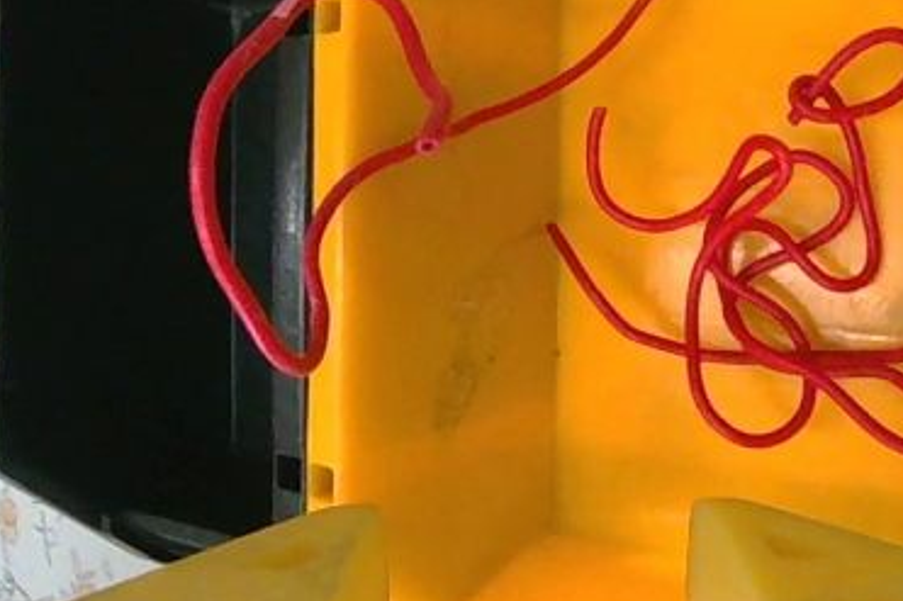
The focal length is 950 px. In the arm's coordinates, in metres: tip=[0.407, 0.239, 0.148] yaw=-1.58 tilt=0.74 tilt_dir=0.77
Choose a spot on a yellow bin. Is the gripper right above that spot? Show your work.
Yellow bin: pixel (531, 453)
Where the gripper would land: (853, 384)
Offset right in the image ~ -0.076 m
Offset up in the image ~ -0.021 m
Image right, in the arm's axes = (cos(yaw), sin(yaw)) = (cos(-1.58), sin(-1.58)) = (-0.009, -1.000)
Image up, in the arm's axes = (-sin(yaw), cos(yaw)) = (1.000, -0.009)
Move = offset right * image right + offset up * image up = -0.076 * (-0.009, -1.000) + (-0.021) * (1.000, -0.009) = (-0.020, 0.076) m
New position = tip + move = (0.407, 0.239) + (-0.020, 0.076) = (0.387, 0.315) m
Length of the move = sqrt((-0.020)**2 + 0.076**2) = 0.079 m
Lined up (within 0.02 m)? 0.079 >= 0.02, so no
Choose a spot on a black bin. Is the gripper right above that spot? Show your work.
Black bin: pixel (132, 405)
Where the gripper would land: (853, 384)
Offset right in the image ~ -0.196 m
Offset up in the image ~ -0.015 m
Image right, in the arm's axes = (cos(yaw), sin(yaw)) = (cos(-1.58), sin(-1.58)) = (-0.009, -1.000)
Image up, in the arm's axes = (-sin(yaw), cos(yaw)) = (1.000, -0.009)
Move = offset right * image right + offset up * image up = -0.196 * (-0.009, -1.000) + (-0.015) * (1.000, -0.009) = (-0.013, 0.196) m
New position = tip + move = (0.407, 0.239) + (-0.013, 0.196) = (0.394, 0.435) m
Length of the move = sqrt((-0.013)**2 + 0.196**2) = 0.196 m
Lined up (within 0.02 m)? 0.196 >= 0.02, so no
